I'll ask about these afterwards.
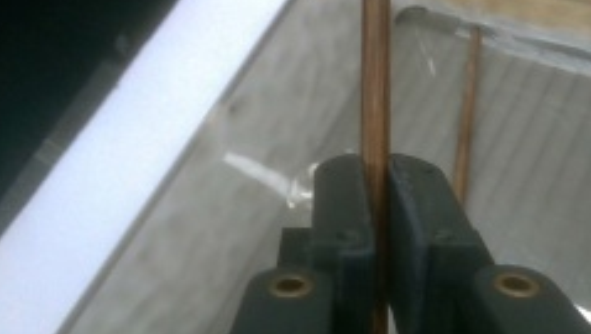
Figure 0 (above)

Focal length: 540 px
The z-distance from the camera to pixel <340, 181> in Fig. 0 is 3.8 inches.
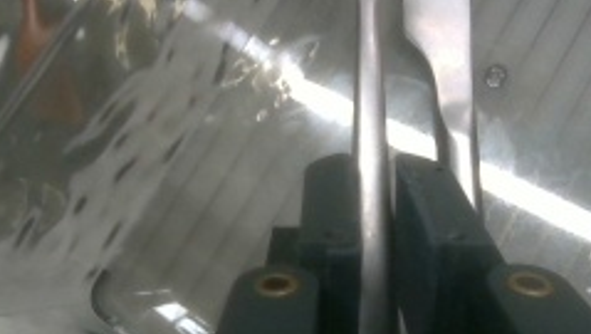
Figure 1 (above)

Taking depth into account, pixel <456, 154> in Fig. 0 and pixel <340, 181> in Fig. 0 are 6.2 inches apart.
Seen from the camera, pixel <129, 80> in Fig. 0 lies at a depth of 13.9 inches.
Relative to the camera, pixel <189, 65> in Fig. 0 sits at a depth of 13.3 inches.
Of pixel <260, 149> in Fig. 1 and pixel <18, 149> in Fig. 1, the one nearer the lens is pixel <18, 149> in Fig. 1.
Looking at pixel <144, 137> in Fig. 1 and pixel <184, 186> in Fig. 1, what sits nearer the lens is pixel <144, 137> in Fig. 1.
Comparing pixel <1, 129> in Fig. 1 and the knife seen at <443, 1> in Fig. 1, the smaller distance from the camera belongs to pixel <1, 129> in Fig. 1.
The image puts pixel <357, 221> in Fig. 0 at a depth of 3.3 inches.
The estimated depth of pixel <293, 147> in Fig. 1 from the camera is 6.7 inches.
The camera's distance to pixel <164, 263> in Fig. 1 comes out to 6.7 inches.
